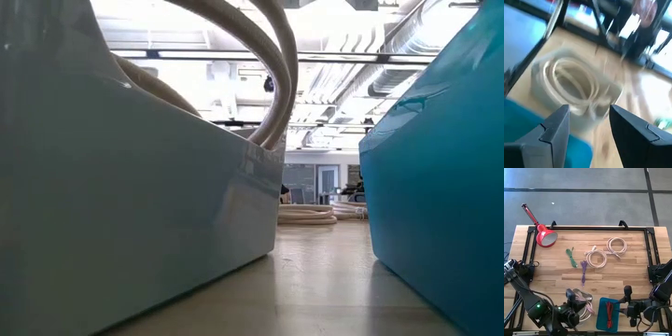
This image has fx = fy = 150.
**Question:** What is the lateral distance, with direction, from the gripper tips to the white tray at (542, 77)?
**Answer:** 3.3 inches to the left

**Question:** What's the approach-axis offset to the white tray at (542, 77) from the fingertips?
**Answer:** 7.9 inches

